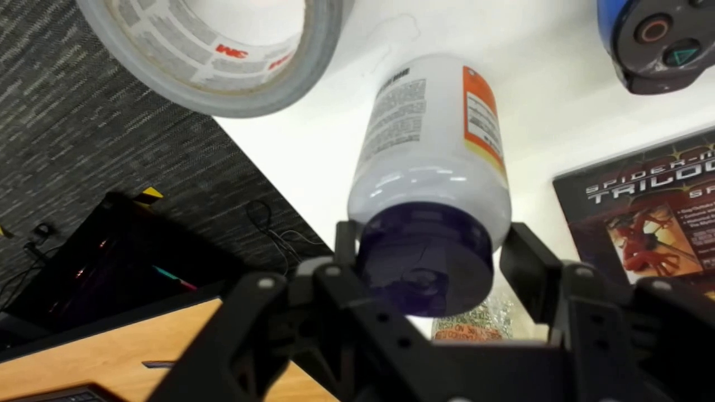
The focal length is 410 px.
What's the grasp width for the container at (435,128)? 58 millimetres.
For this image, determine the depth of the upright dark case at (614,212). 210 millimetres.
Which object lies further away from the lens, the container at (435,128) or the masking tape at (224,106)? The masking tape.
